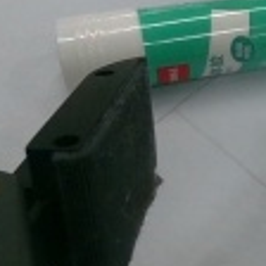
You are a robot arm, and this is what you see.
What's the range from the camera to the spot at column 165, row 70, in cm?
16.9 centimetres.

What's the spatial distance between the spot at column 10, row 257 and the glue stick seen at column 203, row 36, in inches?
4.4 inches.

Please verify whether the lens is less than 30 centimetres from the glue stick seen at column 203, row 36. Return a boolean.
True

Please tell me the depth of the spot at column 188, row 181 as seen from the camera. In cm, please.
16.0 centimetres.

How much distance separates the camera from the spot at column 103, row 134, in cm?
8.6 centimetres.

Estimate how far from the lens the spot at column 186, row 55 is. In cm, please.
16.6 centimetres.

